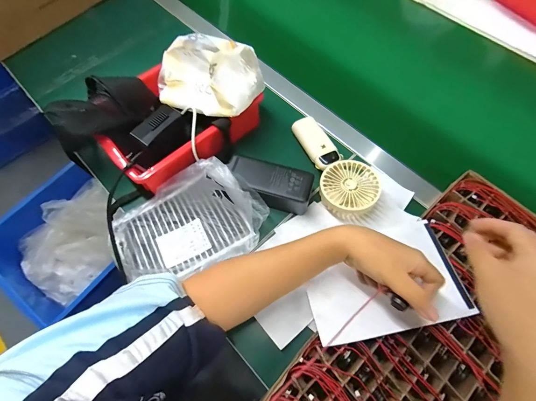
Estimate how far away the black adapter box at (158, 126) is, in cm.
40.0
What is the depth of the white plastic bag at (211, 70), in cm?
43.6
